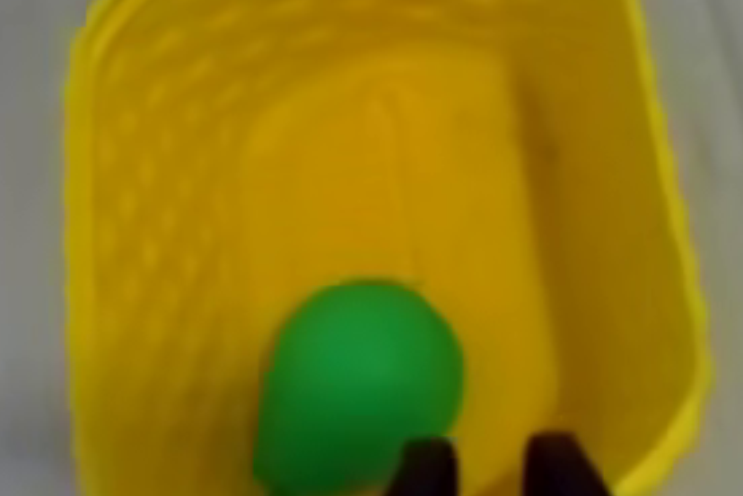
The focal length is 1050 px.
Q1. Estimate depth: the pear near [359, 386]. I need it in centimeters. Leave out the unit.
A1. 35.5

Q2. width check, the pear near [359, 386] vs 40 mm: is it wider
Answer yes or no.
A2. Yes

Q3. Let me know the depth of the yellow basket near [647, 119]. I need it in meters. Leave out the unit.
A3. 0.292

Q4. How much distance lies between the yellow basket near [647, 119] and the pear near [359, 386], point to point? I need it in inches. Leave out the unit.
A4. 5.4

